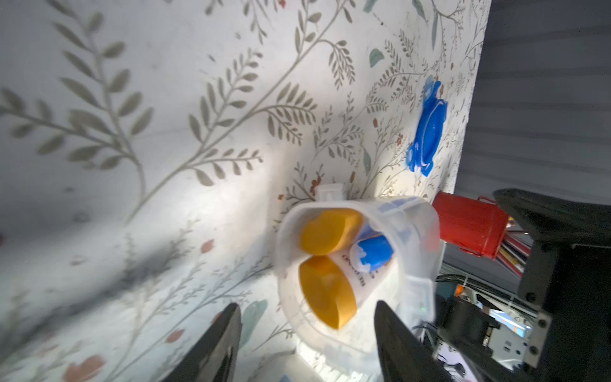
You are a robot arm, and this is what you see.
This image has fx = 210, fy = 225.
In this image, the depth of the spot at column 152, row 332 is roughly 96 mm.
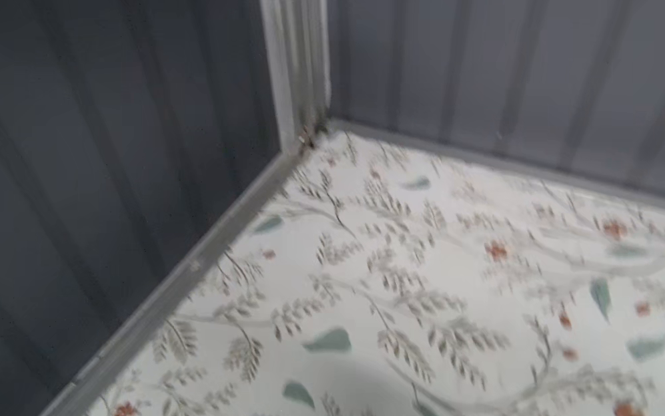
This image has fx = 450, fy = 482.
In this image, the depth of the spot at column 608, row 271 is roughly 320 mm.
